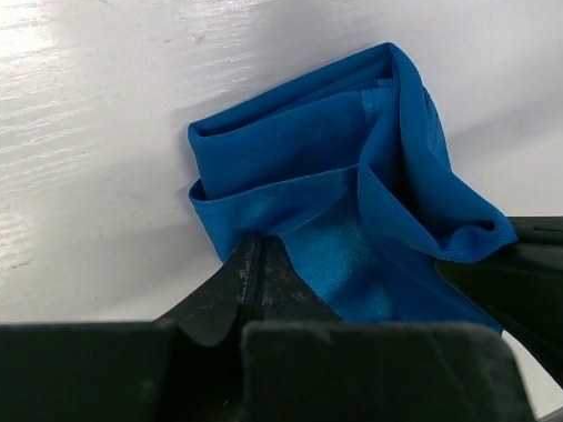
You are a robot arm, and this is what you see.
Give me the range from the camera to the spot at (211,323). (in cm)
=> 7.6 cm
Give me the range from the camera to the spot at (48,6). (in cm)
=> 11.9 cm
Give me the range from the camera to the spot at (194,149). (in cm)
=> 14.2 cm
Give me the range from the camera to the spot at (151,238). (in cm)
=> 15.5 cm
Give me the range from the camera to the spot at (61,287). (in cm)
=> 15.0 cm
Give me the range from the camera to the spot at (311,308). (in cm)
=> 8.4 cm
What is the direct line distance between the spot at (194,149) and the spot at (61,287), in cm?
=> 6.7 cm
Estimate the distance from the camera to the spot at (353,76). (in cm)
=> 14.9 cm
